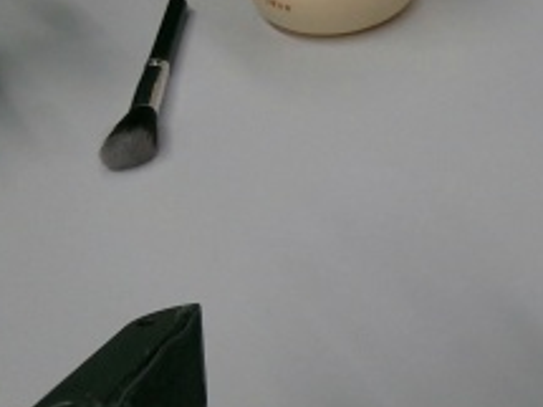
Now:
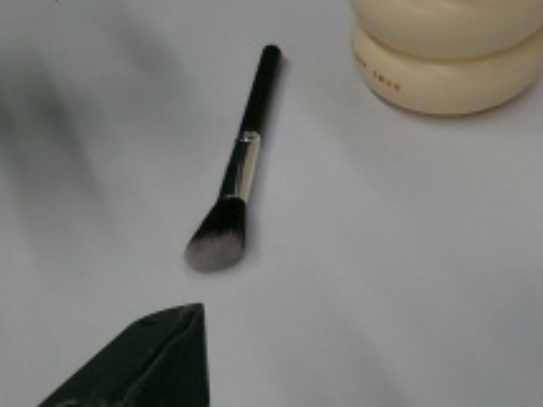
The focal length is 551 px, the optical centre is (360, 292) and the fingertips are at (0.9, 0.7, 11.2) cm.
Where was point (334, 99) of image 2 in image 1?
[236, 33]
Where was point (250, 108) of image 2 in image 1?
[158, 42]
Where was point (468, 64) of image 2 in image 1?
out of view
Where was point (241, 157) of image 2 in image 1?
[151, 79]
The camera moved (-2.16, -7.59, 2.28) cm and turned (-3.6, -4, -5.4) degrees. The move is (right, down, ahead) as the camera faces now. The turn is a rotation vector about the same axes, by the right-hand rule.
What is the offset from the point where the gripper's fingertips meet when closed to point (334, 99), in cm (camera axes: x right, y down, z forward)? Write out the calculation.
Match in image 1: (236, 33)
Lens distortion: small
With the camera's turn undone = (236, 33) rotated by (3.6, 4, 5.4) degrees = (299, -16)
Parallax in y = -16 - 99 = -115 px
Pixels from centre = -16 - 292 = -308 px
Depth = (focal length * move down - pixels from centre * move ahead) / parallax = (551 * (-7.59) - (-308) * 2.28) / (-115) = (-4182.09 - (-702.24)) / (-115) = -3479.85 / (-115) = 30.3 cm
Right of the camera = (x - centre x) * depth / focal length = (334 - 360) * 30.3 / 551 = -1.4 cm
Down from the camera = (y - centre y) * depth / focal length = (99 - 292) * 30.3 / 551 = -10.6 cm
Offset = (right, down, depth) - fingertips = (-1.4, -10.6, 30.3) - (0.9, 0.7, 11.2) = (-2.3, -11.3, 19.1) cm
Between the fingers? no
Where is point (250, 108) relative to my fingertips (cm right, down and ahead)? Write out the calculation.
Match in image 1: (158, 42)
Lens distortion: small
With the camera's turn undone = (158, 42) rotated by (3.6, 4, 5.4) degrees = (221, -12)
Parallax in y = -12 - 108 = -120 px
Pixels from centre = -12 - 292 = -304 px
Depth = (focal length * move down - pixels from centre * move ahead) / parallax = (551 * (-7.59) - (-304) * 2.28) / (-120) = (-4182.09 - (-693.12)) / (-120) = -3488.97 / (-120) = 29.1 cm
Right of the camera = (x - centre x) * depth / focal length = (250 - 360) * 29.1 / 551 = -5.8 cm
Down from the camera = (y - centre y) * depth / focal length = (108 - 292) * 29.1 / 551 = -9.7 cm
Offset = (right, down, depth) - fingertips = (-5.8, -9.7, 29.1) - (0.9, 0.7, 11.2) = (-6.7, -10.4, 17.9) cm
Between the fingers? no
